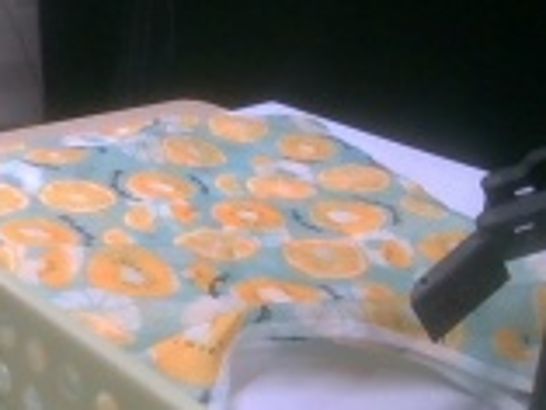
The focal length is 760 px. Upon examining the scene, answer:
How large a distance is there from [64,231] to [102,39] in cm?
128.5

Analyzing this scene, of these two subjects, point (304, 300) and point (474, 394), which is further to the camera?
point (304, 300)

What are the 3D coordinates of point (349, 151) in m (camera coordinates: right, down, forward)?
(0.055, -0.040, 0.617)

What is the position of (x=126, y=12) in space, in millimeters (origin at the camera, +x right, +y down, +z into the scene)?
(-311, -408, 1612)

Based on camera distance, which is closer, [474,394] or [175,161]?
[474,394]

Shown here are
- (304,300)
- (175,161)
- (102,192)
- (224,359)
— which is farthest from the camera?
(175,161)

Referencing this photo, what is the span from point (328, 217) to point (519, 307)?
126 mm

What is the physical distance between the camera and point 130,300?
351 millimetres

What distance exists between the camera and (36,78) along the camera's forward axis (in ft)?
5.994

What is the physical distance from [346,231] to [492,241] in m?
0.171

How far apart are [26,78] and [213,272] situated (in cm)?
156.0

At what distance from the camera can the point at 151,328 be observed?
33.4cm

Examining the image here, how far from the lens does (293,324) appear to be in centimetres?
36.0

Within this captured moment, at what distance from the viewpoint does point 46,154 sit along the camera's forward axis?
0.505 meters

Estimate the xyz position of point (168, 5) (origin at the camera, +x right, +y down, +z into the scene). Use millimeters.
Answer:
(-209, -390, 1512)

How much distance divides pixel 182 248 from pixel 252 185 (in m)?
0.118

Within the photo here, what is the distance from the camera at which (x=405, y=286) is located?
42.0 centimetres

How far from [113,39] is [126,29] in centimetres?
4.4

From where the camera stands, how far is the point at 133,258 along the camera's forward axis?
392 millimetres

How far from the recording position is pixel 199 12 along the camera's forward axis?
1.455 m

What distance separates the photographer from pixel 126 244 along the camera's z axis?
0.406m

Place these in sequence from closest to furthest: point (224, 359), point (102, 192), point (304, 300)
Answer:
point (224, 359)
point (304, 300)
point (102, 192)

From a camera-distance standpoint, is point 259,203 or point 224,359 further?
point 259,203
